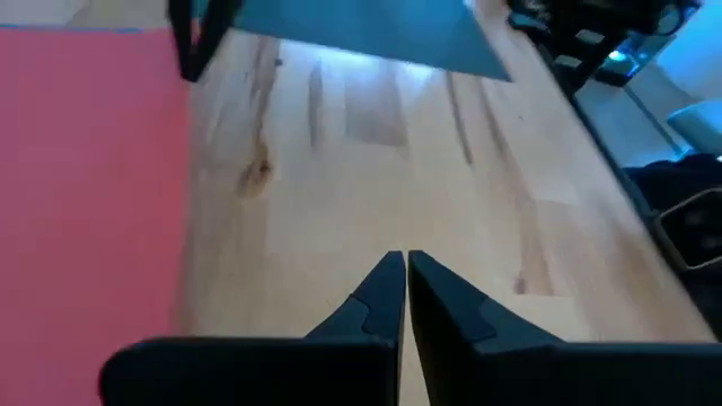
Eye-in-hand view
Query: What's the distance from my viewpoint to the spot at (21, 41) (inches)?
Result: Approximately 8.4 in.
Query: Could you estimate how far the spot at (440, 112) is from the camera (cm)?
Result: Approximately 29.2 cm.
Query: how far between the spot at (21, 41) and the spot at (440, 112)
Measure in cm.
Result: Approximately 27.5 cm.
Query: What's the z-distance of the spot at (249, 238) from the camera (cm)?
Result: Approximately 18.1 cm.
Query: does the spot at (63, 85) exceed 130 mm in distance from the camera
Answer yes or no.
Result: Yes.
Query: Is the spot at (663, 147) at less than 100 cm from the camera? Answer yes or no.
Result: No.
